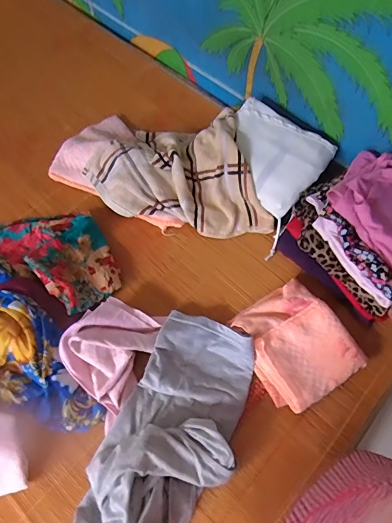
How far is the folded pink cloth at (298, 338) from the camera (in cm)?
69.2
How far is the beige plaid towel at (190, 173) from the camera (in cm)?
81.0
